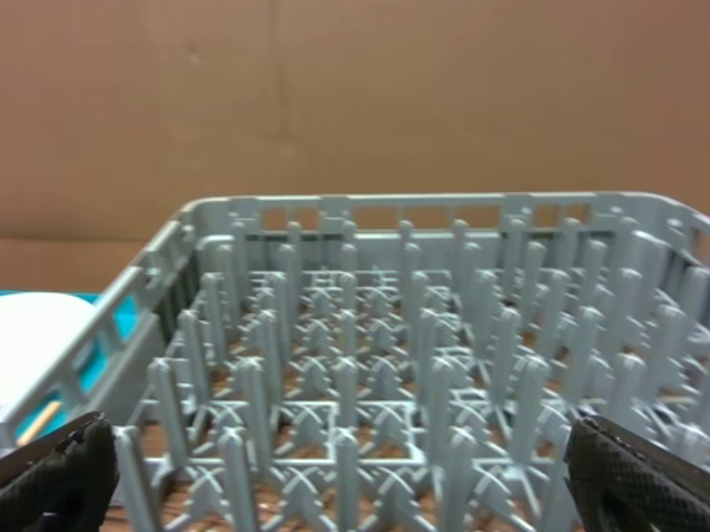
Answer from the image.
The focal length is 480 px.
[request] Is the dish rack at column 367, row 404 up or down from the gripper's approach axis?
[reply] down
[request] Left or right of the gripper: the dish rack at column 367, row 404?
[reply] right
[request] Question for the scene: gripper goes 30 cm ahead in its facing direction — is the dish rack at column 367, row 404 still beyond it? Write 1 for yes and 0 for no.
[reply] 0
